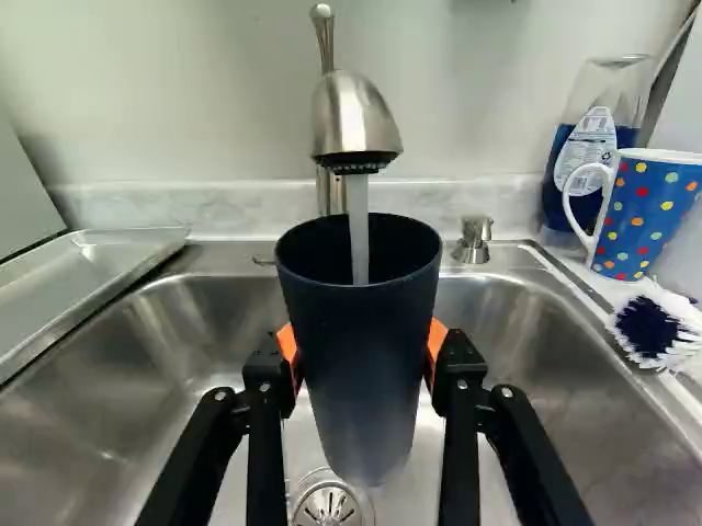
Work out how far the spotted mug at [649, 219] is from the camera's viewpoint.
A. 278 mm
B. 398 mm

A

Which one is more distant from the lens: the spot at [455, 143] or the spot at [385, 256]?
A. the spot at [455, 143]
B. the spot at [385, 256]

A

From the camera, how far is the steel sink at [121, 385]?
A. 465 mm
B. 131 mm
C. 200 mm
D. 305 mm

D

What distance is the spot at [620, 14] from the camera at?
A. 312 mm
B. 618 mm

A

